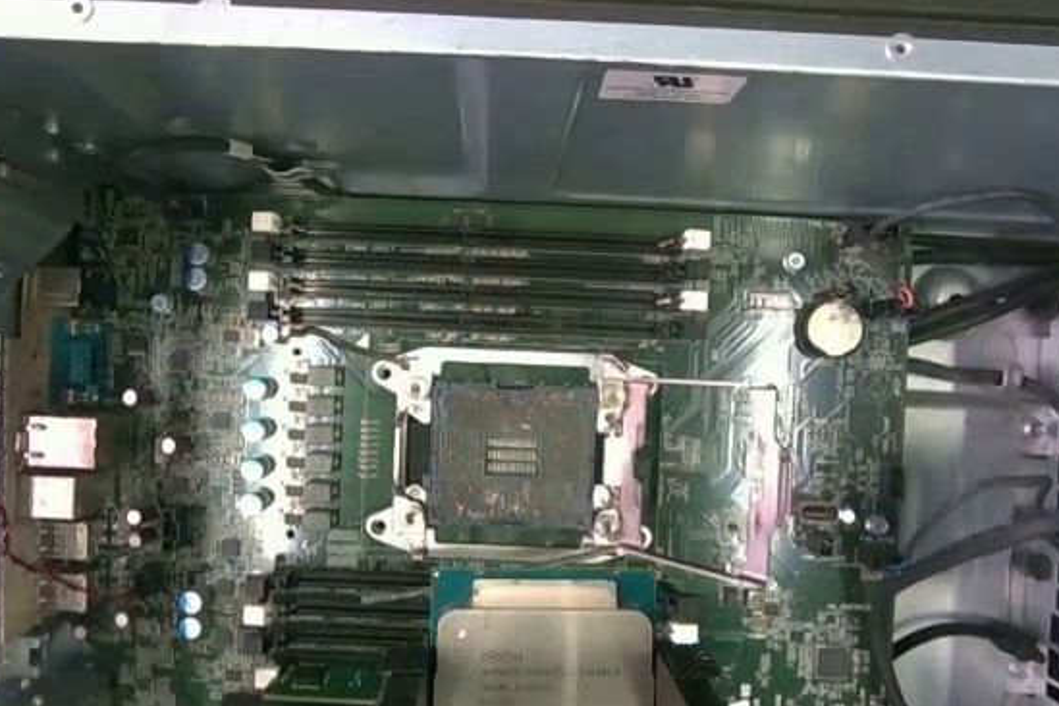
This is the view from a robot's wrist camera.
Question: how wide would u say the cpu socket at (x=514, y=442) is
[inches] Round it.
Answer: 3 inches.

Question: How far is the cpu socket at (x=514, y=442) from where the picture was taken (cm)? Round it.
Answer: 28 centimeters.

